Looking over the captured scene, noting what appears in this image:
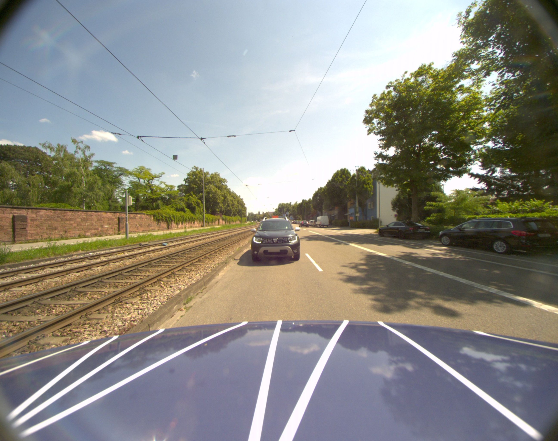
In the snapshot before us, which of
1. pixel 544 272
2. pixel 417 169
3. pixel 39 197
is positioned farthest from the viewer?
pixel 39 197

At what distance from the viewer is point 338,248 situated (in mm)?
10714

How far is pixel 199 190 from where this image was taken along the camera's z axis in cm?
5387

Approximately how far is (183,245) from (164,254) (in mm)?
2834

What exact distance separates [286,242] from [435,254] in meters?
7.46

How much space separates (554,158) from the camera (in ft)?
28.7

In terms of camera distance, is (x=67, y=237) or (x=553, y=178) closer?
(x=553, y=178)

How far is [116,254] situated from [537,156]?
2013 cm

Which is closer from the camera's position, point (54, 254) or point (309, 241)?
point (54, 254)

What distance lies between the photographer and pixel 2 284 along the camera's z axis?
5452mm

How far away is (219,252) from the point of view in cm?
1007

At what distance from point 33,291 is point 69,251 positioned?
469 centimetres

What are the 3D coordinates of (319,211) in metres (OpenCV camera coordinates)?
(15.86, -4.44, 79.53)

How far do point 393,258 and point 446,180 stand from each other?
15774mm

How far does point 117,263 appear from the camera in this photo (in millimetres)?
7571

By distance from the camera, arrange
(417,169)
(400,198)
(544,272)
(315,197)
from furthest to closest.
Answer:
(315,197) > (400,198) > (417,169) > (544,272)

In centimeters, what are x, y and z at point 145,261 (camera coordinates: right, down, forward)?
(-564, 163, 823)

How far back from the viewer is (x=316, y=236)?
18255 mm

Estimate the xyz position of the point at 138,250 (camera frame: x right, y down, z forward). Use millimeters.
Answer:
(-7806, 1561, 10803)

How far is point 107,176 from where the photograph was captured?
58323 mm

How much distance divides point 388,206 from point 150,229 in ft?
121

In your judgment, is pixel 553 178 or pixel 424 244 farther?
pixel 424 244

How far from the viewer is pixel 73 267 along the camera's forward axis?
24.3 feet
